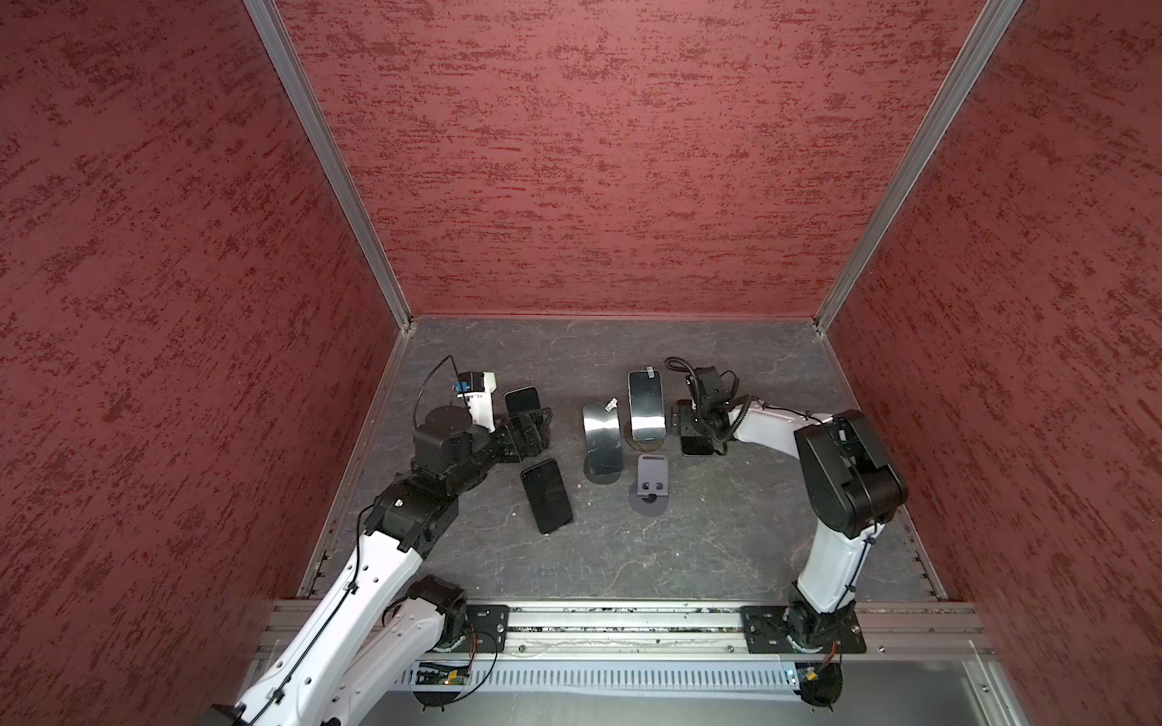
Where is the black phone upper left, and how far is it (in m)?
(518, 403), 0.912 m
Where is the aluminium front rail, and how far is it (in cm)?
(532, 627), 77.0 cm
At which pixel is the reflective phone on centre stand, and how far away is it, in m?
(604, 463), 0.885 m
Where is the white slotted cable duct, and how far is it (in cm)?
(449, 680), 72.8 cm
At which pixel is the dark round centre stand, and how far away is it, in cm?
(604, 479), 92.4 cm
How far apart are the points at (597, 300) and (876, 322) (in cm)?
69.6
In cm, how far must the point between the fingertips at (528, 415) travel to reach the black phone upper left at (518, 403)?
17.7
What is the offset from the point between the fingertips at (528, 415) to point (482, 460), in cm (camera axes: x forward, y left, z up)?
-12.8, 4.4, -4.5
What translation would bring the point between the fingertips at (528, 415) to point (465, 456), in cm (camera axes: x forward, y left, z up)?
-17.7, 5.3, -3.0
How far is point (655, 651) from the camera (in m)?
0.741
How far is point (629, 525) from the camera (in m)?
0.873
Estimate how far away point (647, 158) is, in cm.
90.4
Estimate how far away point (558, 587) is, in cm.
80.1
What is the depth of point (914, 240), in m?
0.925
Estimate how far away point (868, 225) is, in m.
1.024
